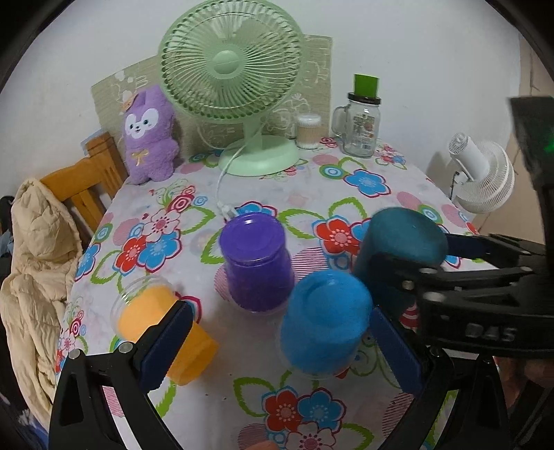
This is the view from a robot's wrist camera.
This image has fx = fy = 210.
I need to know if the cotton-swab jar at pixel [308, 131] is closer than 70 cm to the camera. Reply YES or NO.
YES
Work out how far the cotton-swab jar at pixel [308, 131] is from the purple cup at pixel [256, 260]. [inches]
About 15.0 in
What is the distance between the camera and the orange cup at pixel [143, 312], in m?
About 0.137 m
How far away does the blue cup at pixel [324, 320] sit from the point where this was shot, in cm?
About 11.5 cm
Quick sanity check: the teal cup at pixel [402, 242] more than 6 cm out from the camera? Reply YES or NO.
YES
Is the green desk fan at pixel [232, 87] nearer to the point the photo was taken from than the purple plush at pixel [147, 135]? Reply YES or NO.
YES
